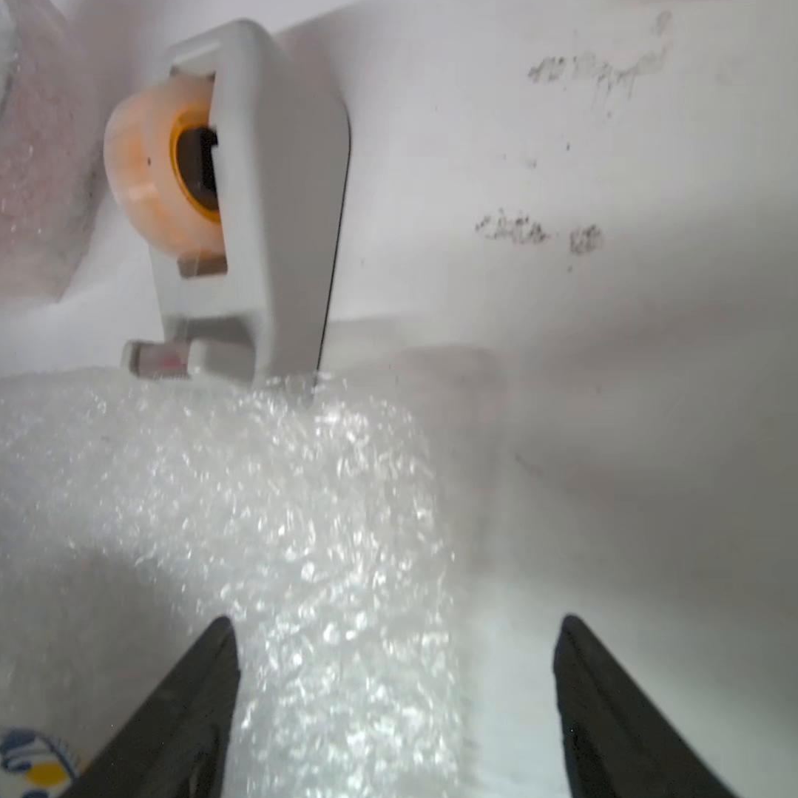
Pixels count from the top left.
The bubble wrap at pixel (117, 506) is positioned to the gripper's left.
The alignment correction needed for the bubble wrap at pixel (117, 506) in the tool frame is 12 cm left and 5 cm down.
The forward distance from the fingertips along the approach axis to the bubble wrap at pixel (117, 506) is 9 cm.
